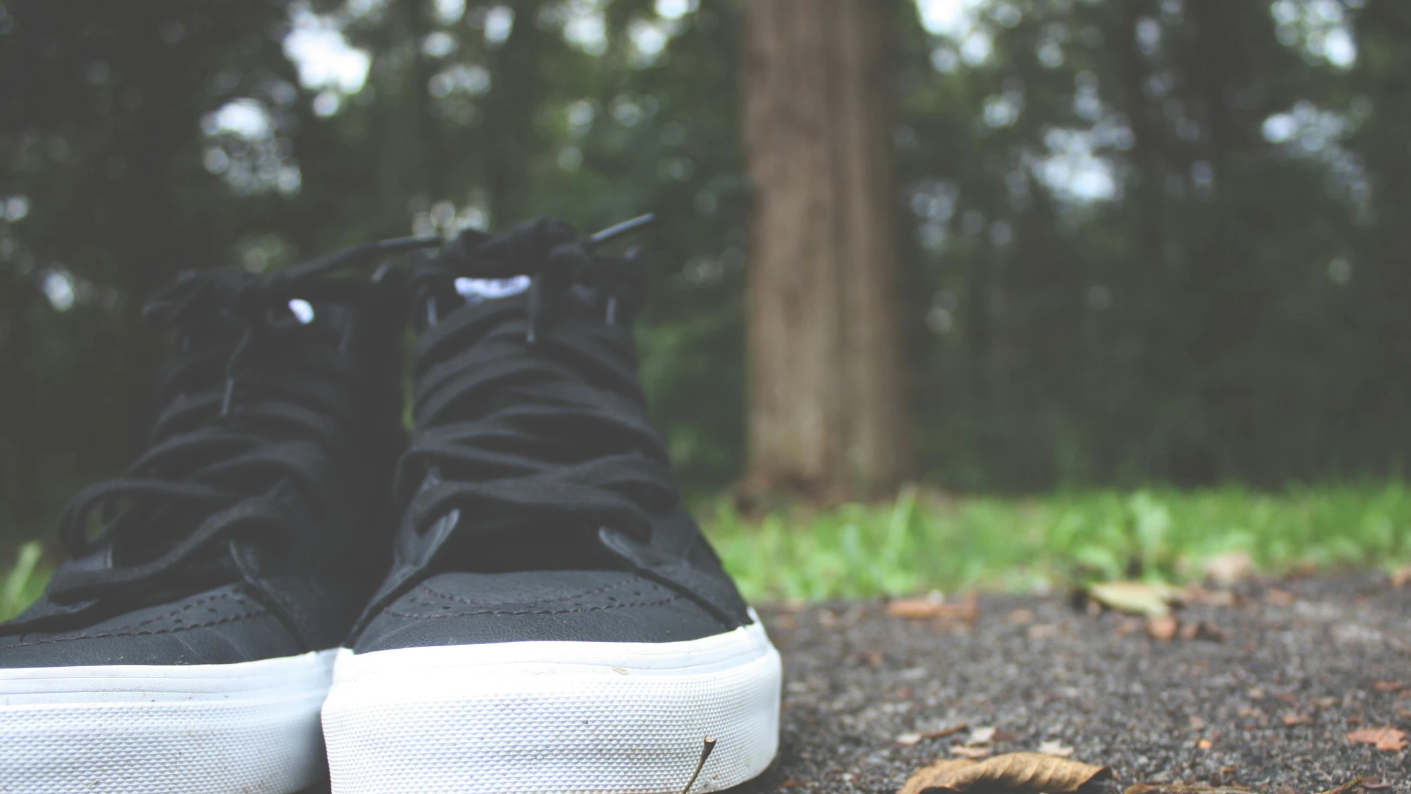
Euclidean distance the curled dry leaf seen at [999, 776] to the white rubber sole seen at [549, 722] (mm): 117
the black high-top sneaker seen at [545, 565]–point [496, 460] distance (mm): 32
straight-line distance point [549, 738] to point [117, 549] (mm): 152
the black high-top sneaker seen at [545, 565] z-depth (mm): 308
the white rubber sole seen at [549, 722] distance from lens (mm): 242
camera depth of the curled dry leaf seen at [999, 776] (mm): 294
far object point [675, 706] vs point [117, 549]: point [117, 549]
